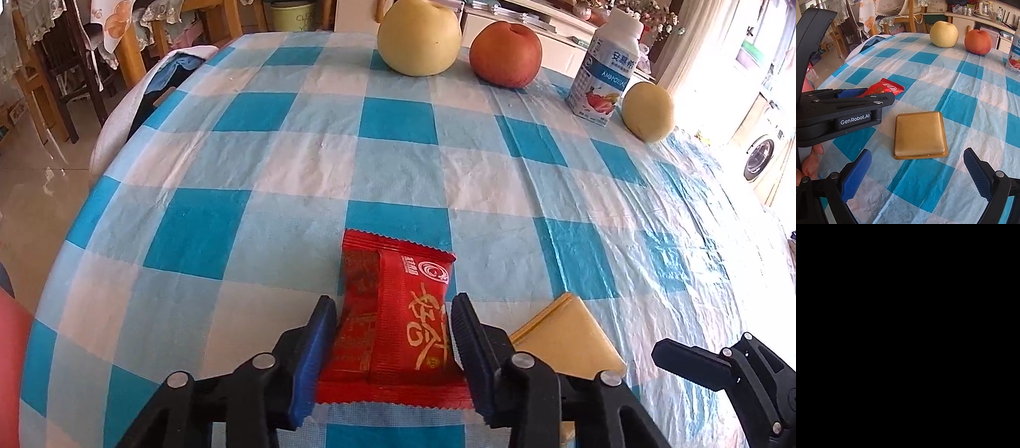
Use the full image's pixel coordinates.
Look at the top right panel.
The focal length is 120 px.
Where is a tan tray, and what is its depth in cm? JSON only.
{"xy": [920, 134], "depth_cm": 14.2}
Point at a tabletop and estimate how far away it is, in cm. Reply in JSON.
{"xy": [986, 109], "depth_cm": 16.6}
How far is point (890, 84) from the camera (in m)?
0.188
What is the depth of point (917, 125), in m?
0.149
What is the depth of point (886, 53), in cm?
30.4
